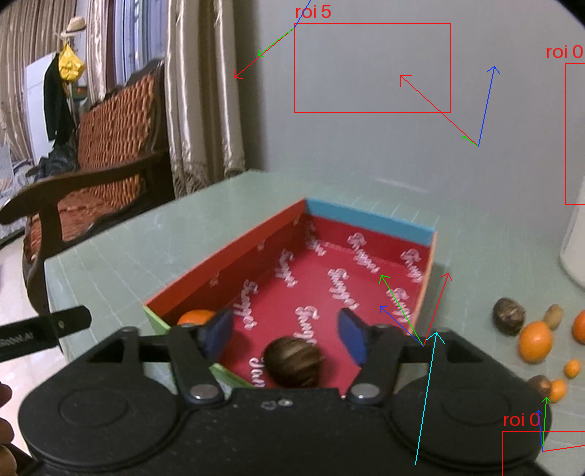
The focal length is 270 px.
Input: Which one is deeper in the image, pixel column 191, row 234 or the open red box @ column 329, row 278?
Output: Pixel column 191, row 234
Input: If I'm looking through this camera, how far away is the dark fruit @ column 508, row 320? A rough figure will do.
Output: 7 in
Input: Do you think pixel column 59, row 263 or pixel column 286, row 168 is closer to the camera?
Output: Pixel column 59, row 263
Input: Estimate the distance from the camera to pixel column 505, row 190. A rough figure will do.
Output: 14 in
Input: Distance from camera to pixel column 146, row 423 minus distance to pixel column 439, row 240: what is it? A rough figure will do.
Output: -12 in
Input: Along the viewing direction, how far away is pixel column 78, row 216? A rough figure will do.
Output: 33 in
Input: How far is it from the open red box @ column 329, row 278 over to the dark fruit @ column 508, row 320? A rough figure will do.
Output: 8 in
